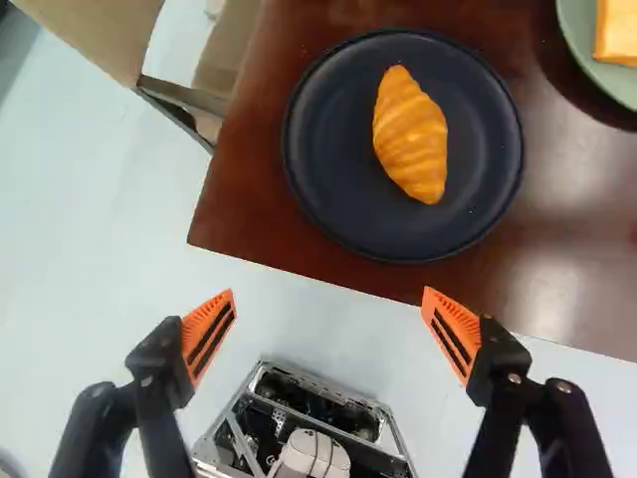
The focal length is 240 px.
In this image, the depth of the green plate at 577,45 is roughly 0.257m.
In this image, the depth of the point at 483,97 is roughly 0.256m.
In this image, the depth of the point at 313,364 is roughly 0.921m.
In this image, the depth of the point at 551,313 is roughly 0.249m.
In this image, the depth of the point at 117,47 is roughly 0.376m.
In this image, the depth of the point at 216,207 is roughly 0.261m.
